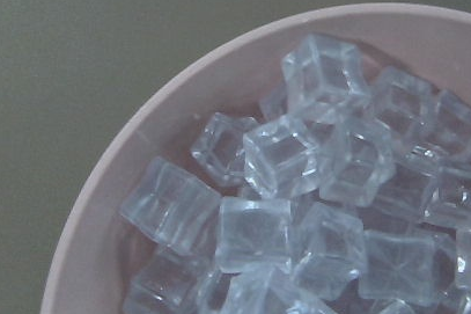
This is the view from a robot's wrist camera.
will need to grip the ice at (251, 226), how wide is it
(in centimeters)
2.5cm
